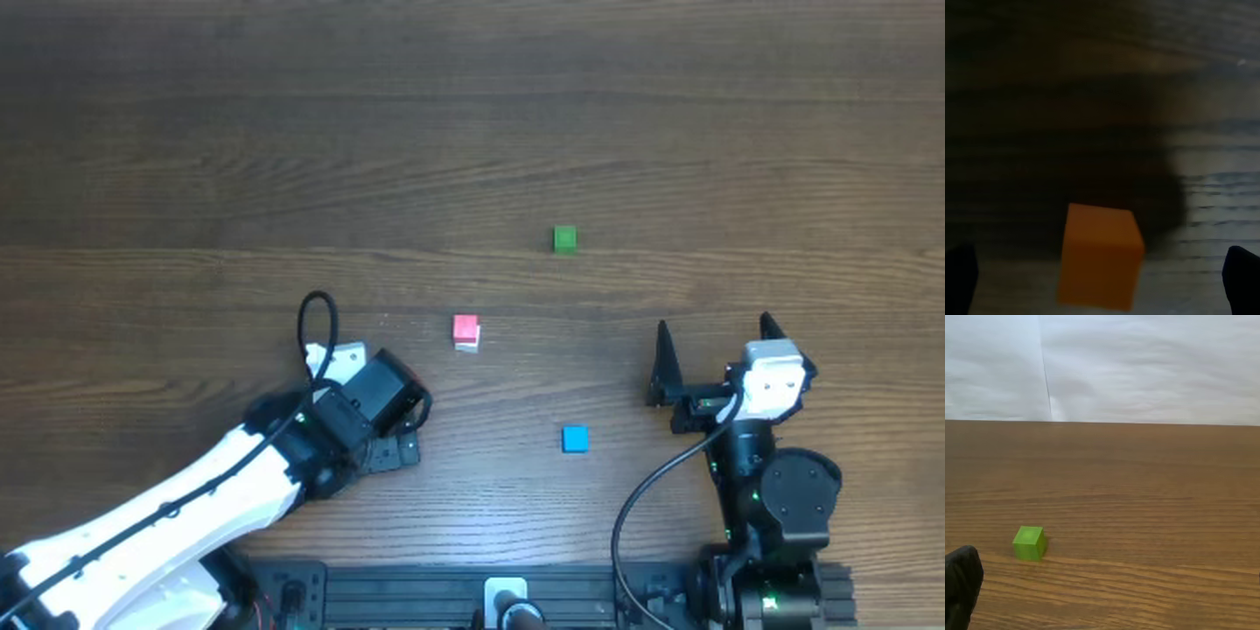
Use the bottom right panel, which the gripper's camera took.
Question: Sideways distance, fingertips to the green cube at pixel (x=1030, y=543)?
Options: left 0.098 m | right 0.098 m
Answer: left 0.098 m

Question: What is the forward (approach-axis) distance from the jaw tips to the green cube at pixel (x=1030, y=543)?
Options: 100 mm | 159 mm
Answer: 159 mm

